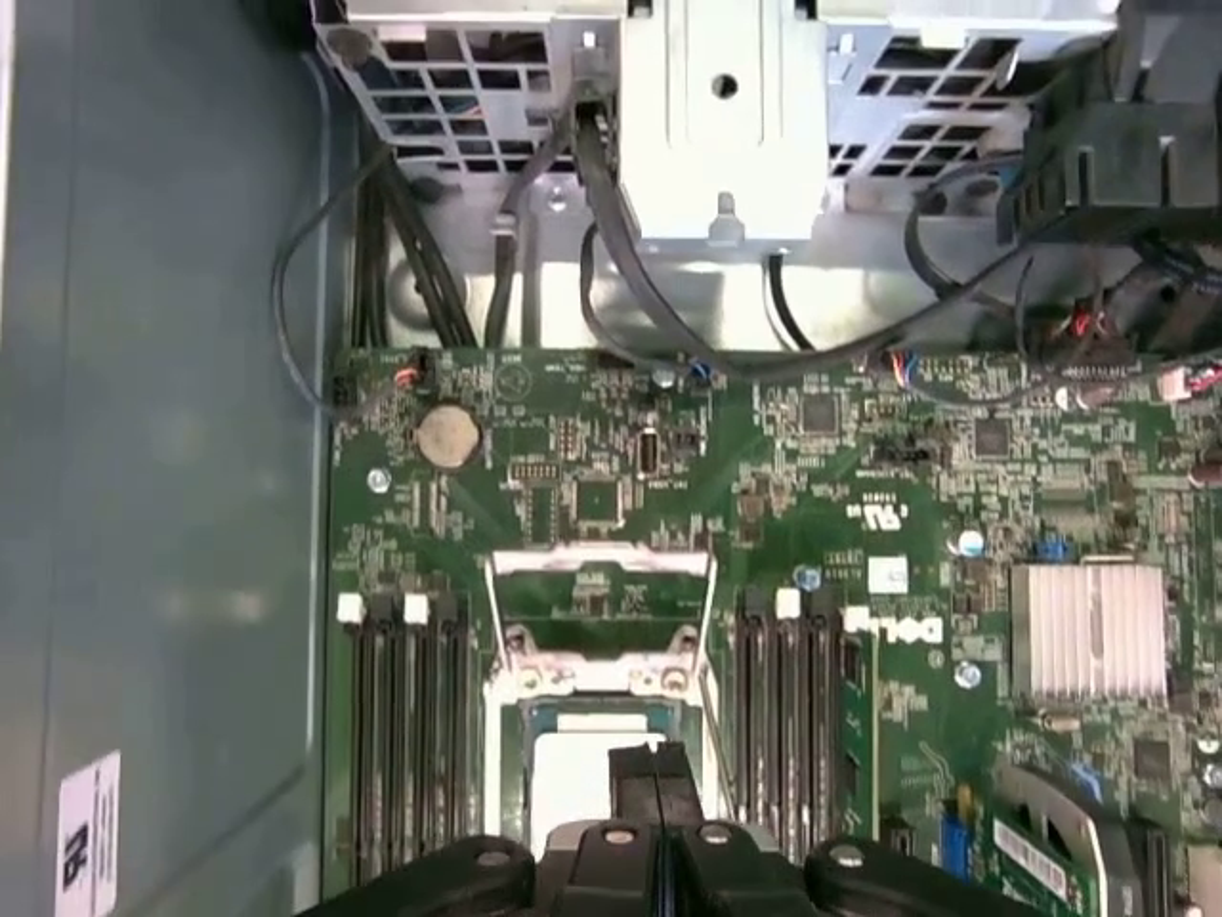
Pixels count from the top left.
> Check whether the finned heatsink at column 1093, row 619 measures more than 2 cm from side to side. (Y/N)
Y.
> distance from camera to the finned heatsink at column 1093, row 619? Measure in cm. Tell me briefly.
From the lens, the finned heatsink at column 1093, row 619 is about 24.2 cm away.
